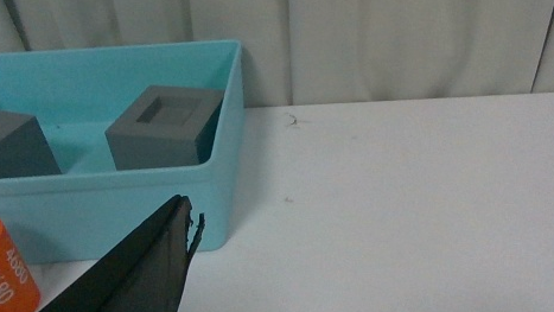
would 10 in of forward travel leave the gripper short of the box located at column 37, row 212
no

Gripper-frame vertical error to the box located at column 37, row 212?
20.2 cm down

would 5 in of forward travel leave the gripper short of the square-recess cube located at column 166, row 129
yes

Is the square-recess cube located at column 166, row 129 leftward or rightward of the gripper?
left

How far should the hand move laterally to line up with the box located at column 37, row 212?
24.0 cm left

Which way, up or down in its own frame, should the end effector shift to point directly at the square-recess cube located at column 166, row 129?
down

